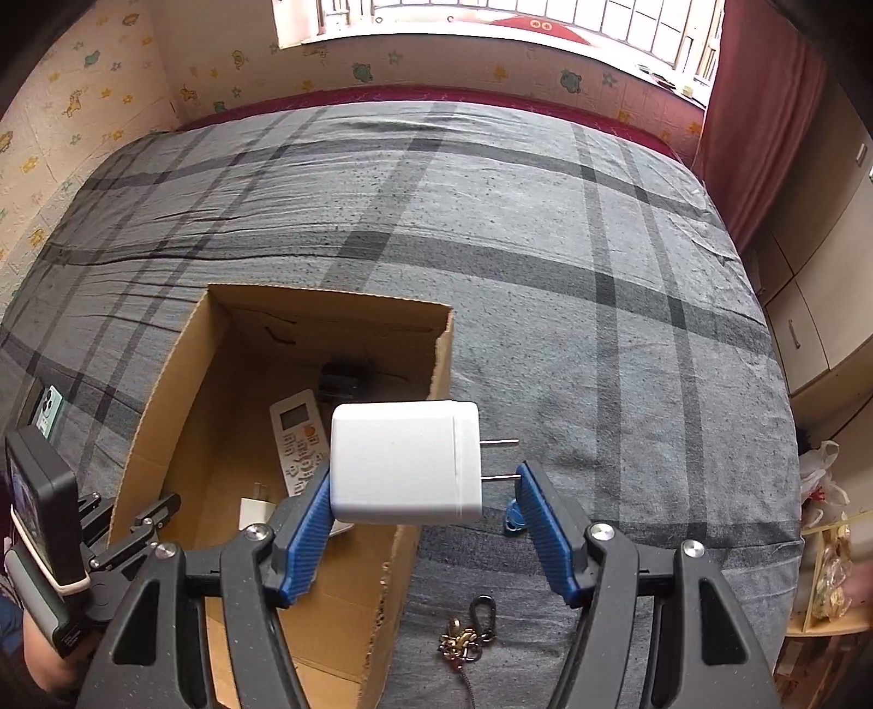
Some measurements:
need width of the large white charger
Measure in cm. A rough figure will do.

5 cm wide.

How far from the camera would you say the white remote control near (301, 442) is? Measure in cm. A rough figure will do.

Depth: 27 cm.

The large white charger near (404, 461) and the white remote control near (301, 442): distance? Measure in cm. A rough figure will do.

Just about 20 cm.

between the large white charger and the cardboard box near (252, 346) which is further from camera

The cardboard box is further away.

